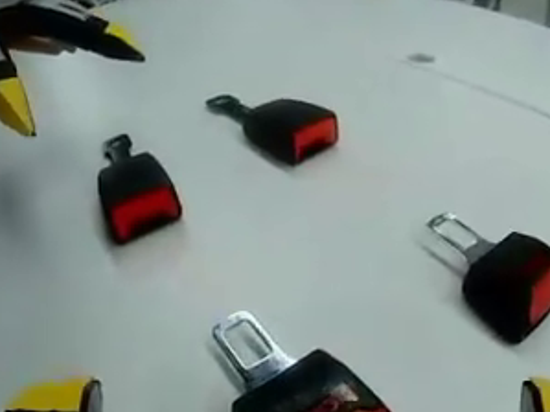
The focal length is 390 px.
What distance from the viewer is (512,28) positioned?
69.2 centimetres

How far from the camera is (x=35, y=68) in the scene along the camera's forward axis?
758 millimetres

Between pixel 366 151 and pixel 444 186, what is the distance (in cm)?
7.2

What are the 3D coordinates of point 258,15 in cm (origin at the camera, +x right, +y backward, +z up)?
(-4.1, -79.8, 42.6)

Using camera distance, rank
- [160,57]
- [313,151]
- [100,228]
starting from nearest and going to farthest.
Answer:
[100,228] < [313,151] < [160,57]

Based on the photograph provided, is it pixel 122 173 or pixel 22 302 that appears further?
pixel 122 173

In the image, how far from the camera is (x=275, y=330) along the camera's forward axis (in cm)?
18.8

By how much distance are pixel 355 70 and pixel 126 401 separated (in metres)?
0.438

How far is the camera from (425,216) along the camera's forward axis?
0.242 meters

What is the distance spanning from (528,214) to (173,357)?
9.66 inches

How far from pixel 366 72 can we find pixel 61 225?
381 millimetres

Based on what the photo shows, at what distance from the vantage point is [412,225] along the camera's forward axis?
0.776 feet

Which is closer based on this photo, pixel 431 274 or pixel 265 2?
pixel 431 274

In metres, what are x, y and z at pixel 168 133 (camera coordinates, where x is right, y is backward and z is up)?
(-0.106, -0.371, 0.072)

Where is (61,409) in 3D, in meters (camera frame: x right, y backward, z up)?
(-0.057, -0.081, -0.053)

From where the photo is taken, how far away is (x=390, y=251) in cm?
22.1

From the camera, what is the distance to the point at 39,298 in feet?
0.705

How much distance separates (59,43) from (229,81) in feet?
0.742

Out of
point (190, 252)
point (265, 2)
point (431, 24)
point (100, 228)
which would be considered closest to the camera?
point (190, 252)

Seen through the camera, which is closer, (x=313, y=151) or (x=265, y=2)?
(x=313, y=151)

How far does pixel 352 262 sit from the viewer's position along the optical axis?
8.60 inches

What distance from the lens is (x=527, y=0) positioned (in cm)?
224.2

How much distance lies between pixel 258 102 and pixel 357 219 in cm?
21.3
